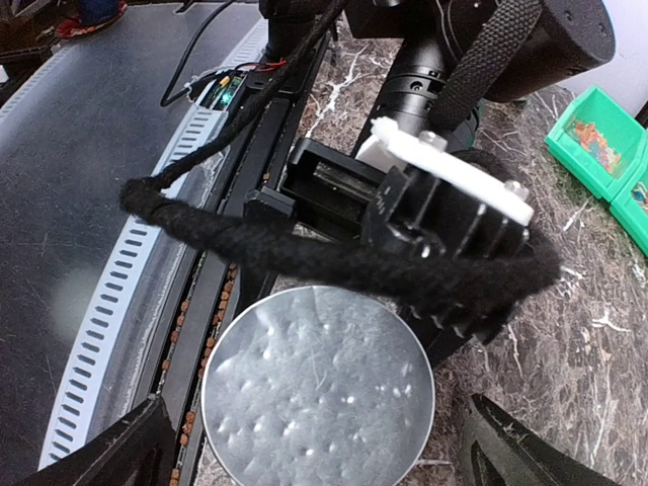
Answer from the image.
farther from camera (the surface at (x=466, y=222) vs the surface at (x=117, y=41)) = The surface at (x=117, y=41).
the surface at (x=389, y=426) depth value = 11 cm.
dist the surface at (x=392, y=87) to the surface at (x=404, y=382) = 13 cm.
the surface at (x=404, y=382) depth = 12 cm.
